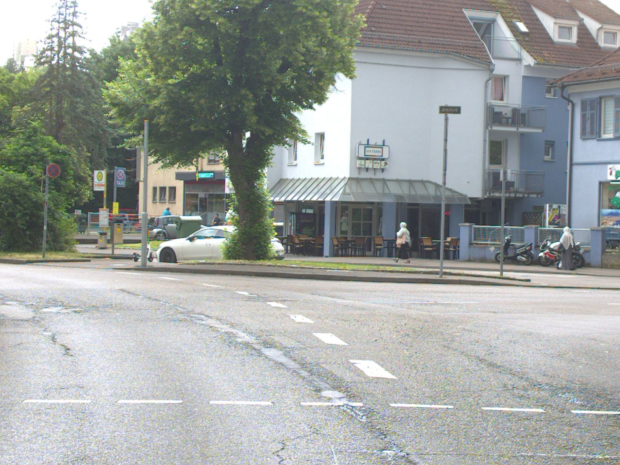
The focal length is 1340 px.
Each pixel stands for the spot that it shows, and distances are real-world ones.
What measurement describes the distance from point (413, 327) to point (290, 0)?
61.1ft

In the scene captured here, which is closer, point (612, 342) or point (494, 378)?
point (494, 378)

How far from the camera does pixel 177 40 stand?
116ft

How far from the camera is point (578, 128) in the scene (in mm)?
61402

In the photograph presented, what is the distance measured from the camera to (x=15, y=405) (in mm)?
10282

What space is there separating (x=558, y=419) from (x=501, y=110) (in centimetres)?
4879

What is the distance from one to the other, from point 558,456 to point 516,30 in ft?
179

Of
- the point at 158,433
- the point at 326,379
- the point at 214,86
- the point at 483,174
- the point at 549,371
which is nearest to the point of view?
the point at 158,433

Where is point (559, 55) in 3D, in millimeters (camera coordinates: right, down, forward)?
(11208, -7920, 60221)

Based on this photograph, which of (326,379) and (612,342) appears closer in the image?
(326,379)

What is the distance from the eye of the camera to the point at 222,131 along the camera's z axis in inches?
1511

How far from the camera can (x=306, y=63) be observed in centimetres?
3595

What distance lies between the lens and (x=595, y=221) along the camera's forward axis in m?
53.8

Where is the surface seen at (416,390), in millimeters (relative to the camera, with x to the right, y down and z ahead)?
(922, 1354, 11602)

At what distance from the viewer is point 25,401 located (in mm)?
10560

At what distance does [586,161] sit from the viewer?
54.4m

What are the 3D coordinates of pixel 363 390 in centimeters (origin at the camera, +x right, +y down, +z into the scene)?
(45, 133, 1144)

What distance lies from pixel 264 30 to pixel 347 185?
20495mm

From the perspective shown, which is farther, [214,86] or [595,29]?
[595,29]

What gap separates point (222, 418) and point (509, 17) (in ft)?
178

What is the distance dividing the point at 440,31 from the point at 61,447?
51741 mm

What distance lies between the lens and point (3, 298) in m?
22.4

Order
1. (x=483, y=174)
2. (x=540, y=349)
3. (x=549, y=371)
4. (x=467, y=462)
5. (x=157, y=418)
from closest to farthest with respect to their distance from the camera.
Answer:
(x=467, y=462), (x=157, y=418), (x=549, y=371), (x=540, y=349), (x=483, y=174)
